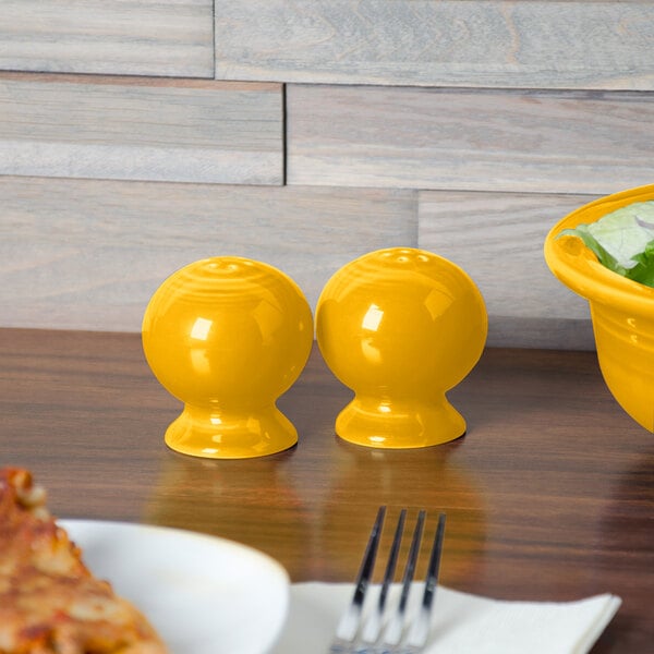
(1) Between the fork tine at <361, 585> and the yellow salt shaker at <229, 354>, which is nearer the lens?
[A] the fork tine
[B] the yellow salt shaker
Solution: A
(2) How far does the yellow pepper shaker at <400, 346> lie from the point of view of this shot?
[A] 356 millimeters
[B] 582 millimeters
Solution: B
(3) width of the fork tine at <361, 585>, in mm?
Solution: 3 millimeters
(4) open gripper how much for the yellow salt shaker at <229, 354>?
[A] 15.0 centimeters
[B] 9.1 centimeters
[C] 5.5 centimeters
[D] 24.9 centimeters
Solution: C
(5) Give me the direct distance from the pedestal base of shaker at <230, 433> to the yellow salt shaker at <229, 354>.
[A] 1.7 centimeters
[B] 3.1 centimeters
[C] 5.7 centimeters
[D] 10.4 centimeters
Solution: B
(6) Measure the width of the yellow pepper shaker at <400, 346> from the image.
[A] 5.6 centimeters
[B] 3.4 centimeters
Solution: A
